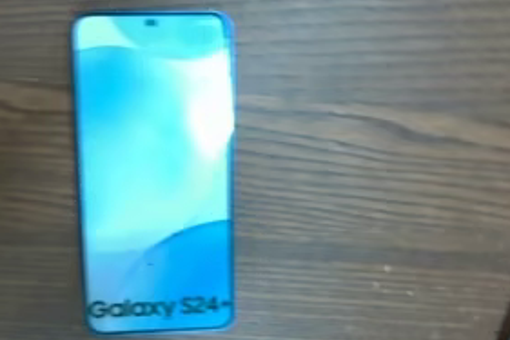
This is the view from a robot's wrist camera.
* **the phone physical width:** 3 inches
* **camera-to-phone distance:** 11 inches
* **the phone end-to-end length:** 6 inches
